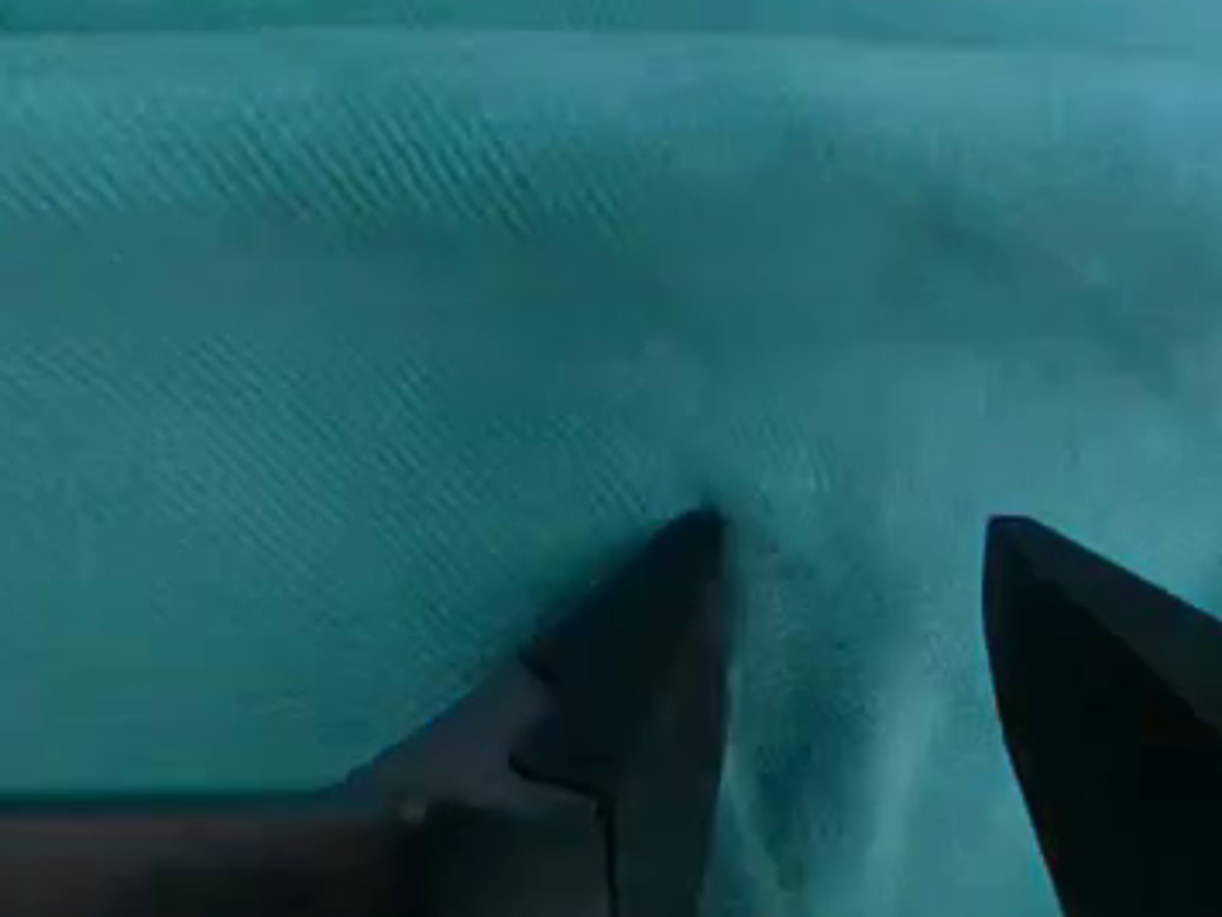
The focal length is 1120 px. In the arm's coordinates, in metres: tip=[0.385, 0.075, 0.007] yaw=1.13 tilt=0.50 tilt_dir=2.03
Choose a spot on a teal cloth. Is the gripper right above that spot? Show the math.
Teal cloth: pixel (386, 170)
Going straight down, the gripper lands at: (839, 569)
Gap right in the image ≈ -0.045 m
Gap up in the image ≈ 0.037 m
Image right, in the arm's axes = (cos(yaw), sin(yaw)) = (cos(1.13), sin(1.13)) = (0.427, 0.904)
Image up, in the arm's axes = (-sin(yaw), cos(yaw)) = (-0.904, 0.427)
Move = gap right * image right + gap up * image up = -0.045 * (0.427, 0.904) + 0.037 * (-0.904, 0.427) = (-0.053, -0.025) m
New position = tip + move = (0.385, 0.075) + (-0.053, -0.025) = (0.332, 0.050) m
Length of the move = sqrt((-0.053)^2 + (-0.025)^2) = 0.059 m
Lined up (within 0.02 m)? 0.059 >= 0.02, so no
